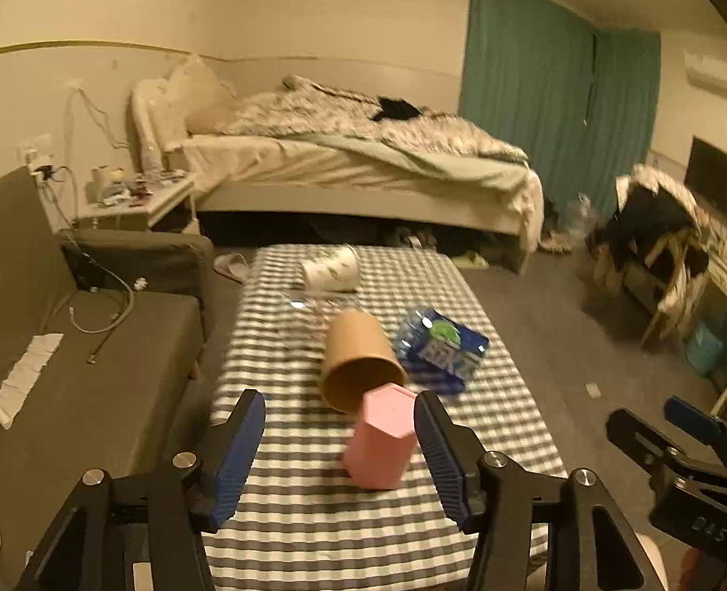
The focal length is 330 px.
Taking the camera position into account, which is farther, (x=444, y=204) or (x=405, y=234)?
(x=405, y=234)

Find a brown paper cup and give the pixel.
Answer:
(359,359)

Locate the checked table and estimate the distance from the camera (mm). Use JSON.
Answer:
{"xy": [298, 524], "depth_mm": 229}

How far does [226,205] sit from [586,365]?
185.5cm

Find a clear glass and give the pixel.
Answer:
[306,312]

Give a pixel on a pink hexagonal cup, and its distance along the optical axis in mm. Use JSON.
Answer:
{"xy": [380, 439], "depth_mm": 229}

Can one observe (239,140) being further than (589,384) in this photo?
Yes

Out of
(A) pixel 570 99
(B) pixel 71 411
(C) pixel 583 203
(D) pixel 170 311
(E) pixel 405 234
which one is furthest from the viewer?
(A) pixel 570 99

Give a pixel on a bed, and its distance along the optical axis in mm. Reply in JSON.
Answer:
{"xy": [351, 174], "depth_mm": 1444}

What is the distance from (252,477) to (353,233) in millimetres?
1646

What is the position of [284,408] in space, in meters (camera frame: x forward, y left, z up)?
(0.332, 0.085, -0.123)

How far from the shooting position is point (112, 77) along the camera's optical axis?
0.85 meters

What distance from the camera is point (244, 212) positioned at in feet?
5.95

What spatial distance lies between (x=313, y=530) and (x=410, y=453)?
0.364 feet

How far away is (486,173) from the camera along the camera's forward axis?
1422 millimetres

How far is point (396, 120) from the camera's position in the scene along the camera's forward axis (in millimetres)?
1813

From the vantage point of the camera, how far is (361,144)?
1.39 meters

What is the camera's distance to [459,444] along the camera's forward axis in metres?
0.08

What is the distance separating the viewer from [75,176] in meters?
0.81

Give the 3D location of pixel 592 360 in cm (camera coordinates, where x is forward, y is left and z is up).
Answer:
(124.5, -109.7, -28.7)

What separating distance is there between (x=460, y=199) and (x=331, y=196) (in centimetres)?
63.7

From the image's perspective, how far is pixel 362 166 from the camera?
4.683 feet

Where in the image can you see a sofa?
(60,375)
